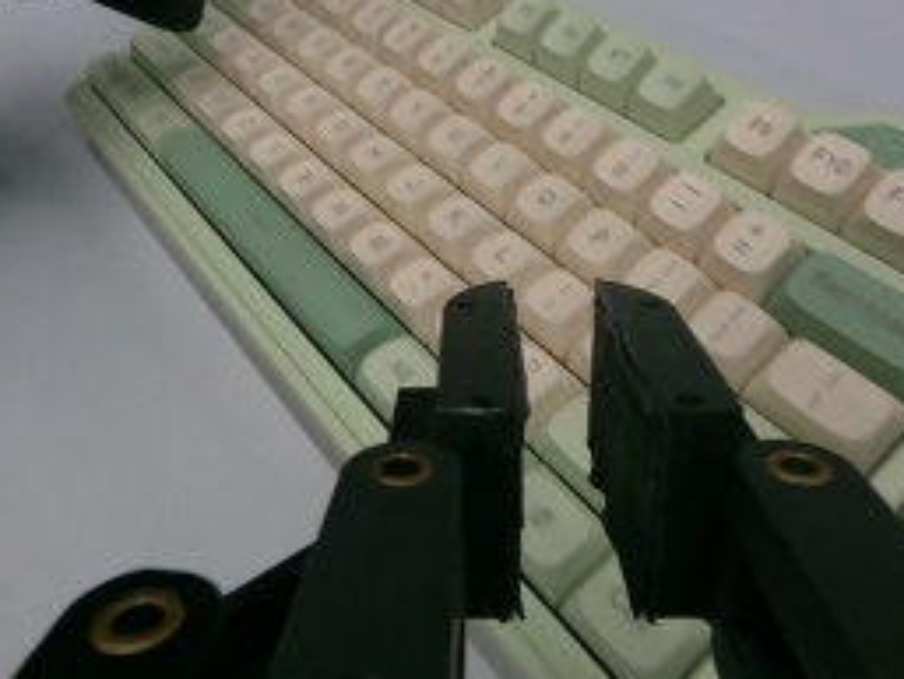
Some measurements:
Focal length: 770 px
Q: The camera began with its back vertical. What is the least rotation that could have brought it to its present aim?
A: about 53°
